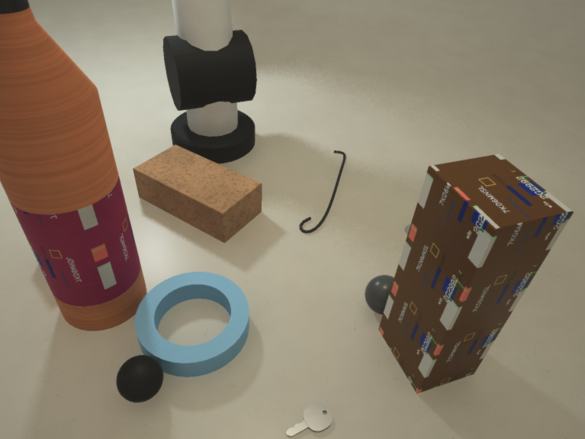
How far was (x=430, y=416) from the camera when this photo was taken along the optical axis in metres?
0.397

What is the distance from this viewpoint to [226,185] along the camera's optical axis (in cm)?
56.2

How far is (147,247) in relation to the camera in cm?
53.9

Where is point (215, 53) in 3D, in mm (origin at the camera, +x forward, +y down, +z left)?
(606, -229, 107)

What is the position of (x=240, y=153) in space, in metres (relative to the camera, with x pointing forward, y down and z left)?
(0.692, -0.104, 0.082)

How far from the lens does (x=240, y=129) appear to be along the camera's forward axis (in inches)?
27.68

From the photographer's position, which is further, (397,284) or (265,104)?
(265,104)

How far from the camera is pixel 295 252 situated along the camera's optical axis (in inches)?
21.56

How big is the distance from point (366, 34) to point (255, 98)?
1.671 ft

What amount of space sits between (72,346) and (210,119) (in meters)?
0.372

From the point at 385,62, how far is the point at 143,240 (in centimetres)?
76.8

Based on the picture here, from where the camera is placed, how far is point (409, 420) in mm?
393

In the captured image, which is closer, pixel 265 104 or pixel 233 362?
pixel 233 362

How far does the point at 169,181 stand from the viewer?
0.563m

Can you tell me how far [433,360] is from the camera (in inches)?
14.80

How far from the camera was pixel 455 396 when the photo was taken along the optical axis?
0.413 meters

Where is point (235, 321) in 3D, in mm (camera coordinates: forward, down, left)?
(435, 101, 57)

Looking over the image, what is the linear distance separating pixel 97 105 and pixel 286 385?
0.961ft

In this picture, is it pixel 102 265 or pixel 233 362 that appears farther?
pixel 233 362

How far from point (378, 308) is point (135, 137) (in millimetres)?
502

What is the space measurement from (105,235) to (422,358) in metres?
0.301
